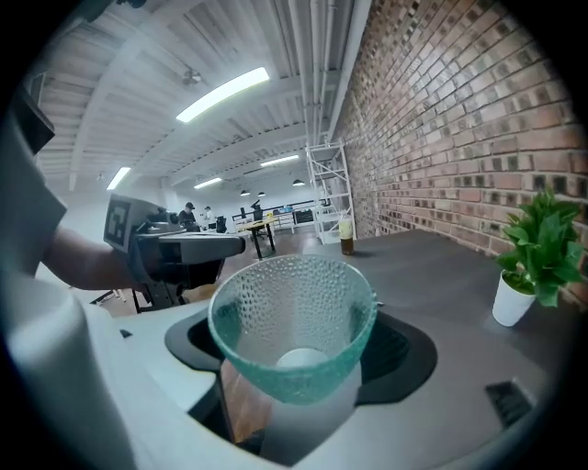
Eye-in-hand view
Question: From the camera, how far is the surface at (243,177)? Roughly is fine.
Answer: It's about 4.8m away.

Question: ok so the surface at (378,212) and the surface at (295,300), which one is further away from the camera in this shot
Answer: Probably the surface at (378,212).

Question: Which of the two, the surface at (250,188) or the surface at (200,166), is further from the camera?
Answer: It's the surface at (250,188).

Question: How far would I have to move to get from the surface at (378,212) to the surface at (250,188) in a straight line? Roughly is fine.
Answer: Estimated: 4.6m.

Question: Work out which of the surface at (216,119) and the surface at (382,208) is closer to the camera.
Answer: The surface at (382,208), I think.

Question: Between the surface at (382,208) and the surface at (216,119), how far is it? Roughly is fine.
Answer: Around 2.7m.

